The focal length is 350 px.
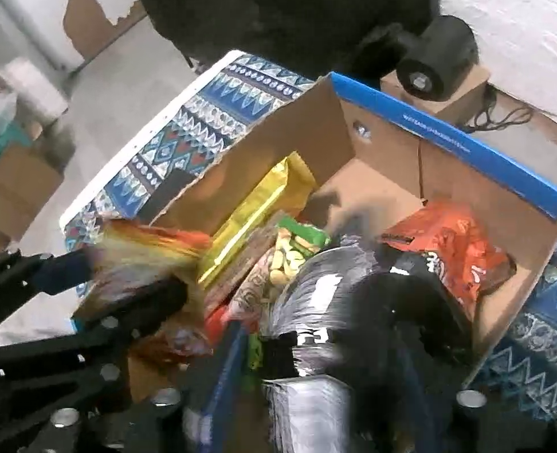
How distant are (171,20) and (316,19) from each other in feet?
0.945

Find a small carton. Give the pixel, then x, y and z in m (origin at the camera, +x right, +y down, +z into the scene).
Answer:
(468, 97), at (0.433, -0.307, 0.700)

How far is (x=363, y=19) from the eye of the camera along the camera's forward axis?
61.7 centimetres

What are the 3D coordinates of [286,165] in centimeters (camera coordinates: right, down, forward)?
(0.6, -5.1, 29.4)

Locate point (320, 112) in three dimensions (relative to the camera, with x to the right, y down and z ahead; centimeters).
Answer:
(3.5, -10.2, 30.3)

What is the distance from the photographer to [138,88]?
1434 millimetres

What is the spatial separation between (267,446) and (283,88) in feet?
1.312

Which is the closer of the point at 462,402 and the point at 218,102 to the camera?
the point at 462,402

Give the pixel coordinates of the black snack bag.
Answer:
[332, 377]

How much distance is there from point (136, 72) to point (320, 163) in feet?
5.155

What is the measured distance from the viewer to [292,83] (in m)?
0.429

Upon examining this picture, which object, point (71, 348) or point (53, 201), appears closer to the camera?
point (71, 348)

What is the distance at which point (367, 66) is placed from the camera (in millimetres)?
721

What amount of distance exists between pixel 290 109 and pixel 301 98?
13mm

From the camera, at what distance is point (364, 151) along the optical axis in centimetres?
33.9

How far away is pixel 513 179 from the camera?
7.50 inches

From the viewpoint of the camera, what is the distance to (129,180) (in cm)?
47.6

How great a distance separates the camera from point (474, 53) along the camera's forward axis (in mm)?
691

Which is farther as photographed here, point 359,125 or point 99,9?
point 99,9
